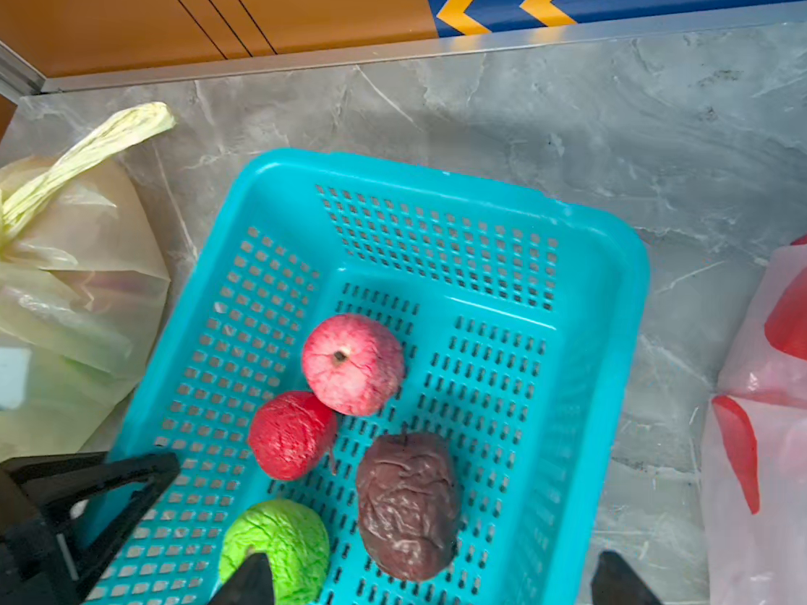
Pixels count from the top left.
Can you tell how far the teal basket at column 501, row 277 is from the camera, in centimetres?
The teal basket at column 501, row 277 sits about 33.6 cm away.
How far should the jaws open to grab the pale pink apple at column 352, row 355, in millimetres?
It measures about 67 mm.
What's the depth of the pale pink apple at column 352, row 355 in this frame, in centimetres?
Somewhere near 32.2 cm.
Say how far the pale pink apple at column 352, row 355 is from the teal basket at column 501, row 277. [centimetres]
Around 11.2 cm, point to point.
